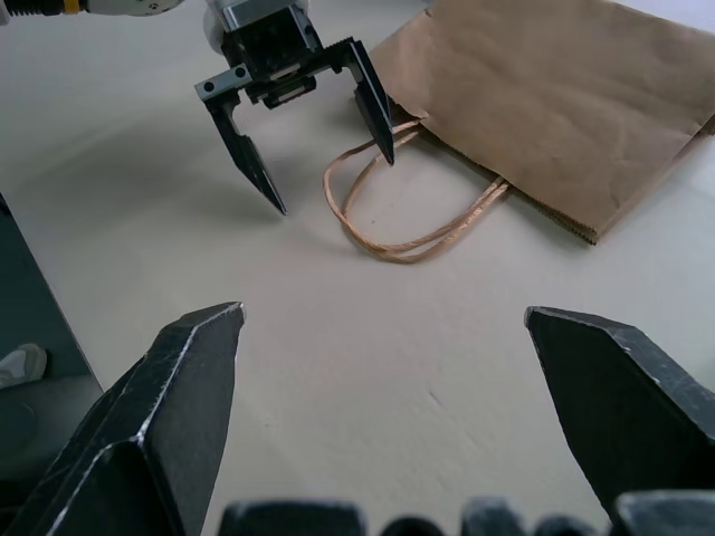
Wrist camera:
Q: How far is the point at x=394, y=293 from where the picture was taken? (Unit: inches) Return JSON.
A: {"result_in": 9}
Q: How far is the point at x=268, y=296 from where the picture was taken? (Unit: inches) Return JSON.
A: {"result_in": 9}
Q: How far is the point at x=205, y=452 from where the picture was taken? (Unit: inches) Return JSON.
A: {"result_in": 3}
